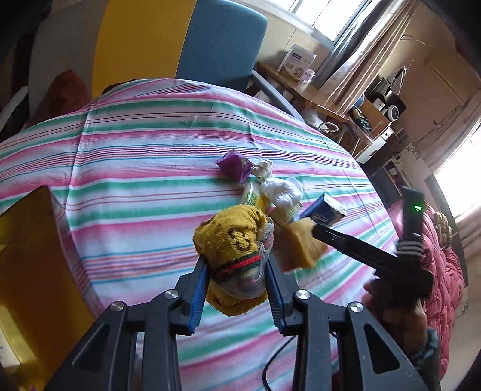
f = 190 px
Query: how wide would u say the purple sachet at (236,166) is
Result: Best guess: 5.2 centimeters.
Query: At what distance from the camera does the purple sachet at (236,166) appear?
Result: It's roughly 29.3 centimeters from the lens.
